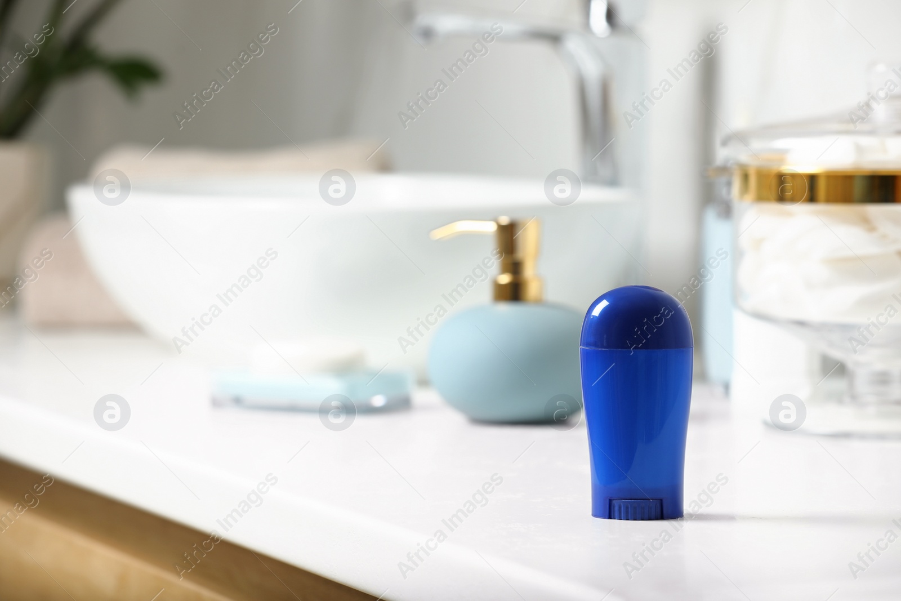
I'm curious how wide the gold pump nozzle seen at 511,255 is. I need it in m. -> About 0.071 m.
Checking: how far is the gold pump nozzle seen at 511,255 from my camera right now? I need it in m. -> About 1.015 m.
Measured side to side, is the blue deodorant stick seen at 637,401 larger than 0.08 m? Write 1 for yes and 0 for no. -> 0
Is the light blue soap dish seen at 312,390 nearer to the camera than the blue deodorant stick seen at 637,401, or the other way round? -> The blue deodorant stick.
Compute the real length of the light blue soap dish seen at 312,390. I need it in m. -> About 0.136 m.
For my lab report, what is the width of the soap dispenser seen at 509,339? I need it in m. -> About 0.096 m.
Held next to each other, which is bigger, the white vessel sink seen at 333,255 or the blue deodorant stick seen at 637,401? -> The white vessel sink.
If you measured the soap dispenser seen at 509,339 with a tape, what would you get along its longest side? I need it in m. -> About 0.135 m.
